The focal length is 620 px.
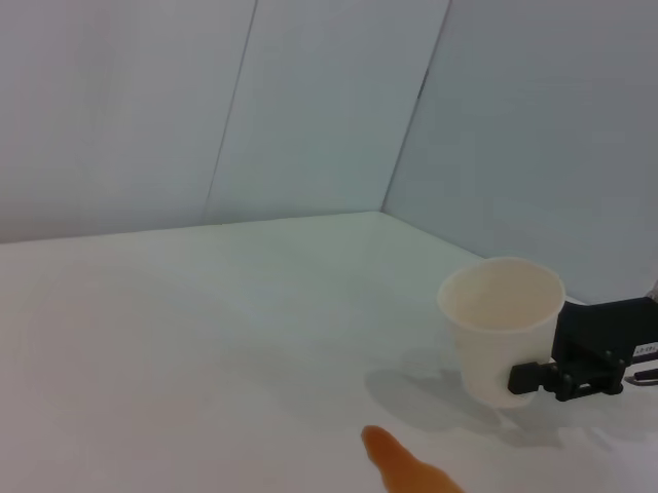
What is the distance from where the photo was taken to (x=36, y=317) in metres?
0.378

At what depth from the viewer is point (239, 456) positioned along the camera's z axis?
322 mm

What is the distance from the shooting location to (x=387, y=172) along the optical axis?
936 mm

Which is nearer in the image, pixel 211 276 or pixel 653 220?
pixel 211 276

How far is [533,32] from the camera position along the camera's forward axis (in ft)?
2.704

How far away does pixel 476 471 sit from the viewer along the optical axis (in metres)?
0.382

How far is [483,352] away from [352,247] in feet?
1.172

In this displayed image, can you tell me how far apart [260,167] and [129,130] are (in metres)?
0.188

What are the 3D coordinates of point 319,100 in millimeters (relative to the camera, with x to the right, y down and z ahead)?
(-3, -172, 722)

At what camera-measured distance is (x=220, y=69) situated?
57.9cm

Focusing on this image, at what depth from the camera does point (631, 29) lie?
30.12 inches

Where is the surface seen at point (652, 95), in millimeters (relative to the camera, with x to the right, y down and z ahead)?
(399, -187, 765)

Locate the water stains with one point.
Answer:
[406, 470]

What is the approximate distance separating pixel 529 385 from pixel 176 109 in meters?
0.371

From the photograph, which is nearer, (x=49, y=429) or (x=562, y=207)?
(x=49, y=429)

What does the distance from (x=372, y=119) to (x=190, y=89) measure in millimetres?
334

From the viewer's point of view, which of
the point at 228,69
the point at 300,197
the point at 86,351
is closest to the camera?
the point at 86,351

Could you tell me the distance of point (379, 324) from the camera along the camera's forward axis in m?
0.547
